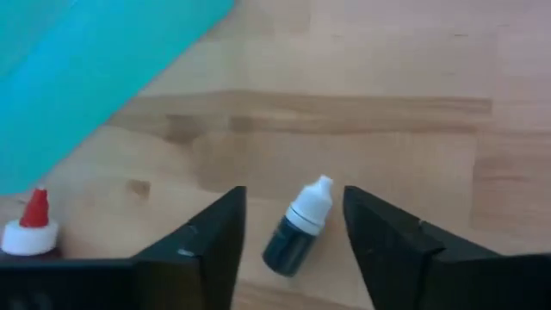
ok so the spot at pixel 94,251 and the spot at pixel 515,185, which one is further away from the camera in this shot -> the spot at pixel 94,251
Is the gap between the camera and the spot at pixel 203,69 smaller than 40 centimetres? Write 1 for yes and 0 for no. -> 1
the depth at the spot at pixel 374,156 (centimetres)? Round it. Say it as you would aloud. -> thirteen centimetres
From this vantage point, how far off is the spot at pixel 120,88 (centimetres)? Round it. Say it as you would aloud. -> nineteen centimetres
